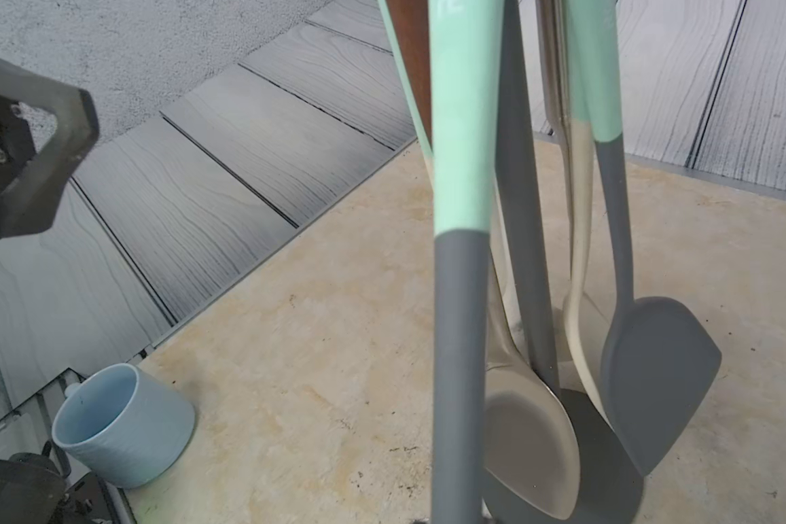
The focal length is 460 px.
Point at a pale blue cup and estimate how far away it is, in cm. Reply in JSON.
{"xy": [125, 423], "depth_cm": 44.9}
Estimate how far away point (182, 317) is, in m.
0.704
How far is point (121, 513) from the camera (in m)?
0.468
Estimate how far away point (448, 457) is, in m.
0.085
